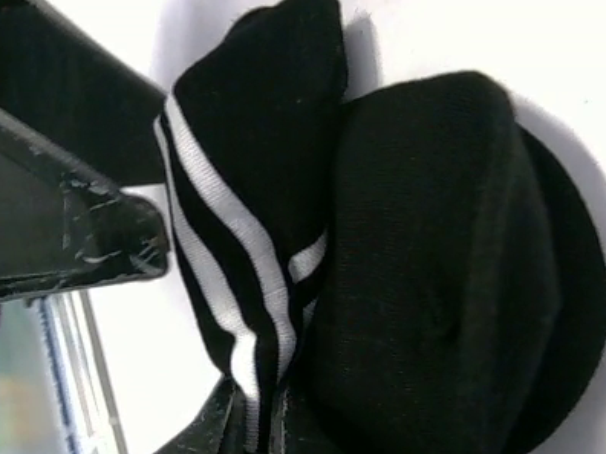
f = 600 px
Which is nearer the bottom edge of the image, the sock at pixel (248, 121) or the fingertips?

The fingertips.

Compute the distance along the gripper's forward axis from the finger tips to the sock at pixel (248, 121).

1.8 cm.

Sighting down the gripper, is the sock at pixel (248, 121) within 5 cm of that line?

No.

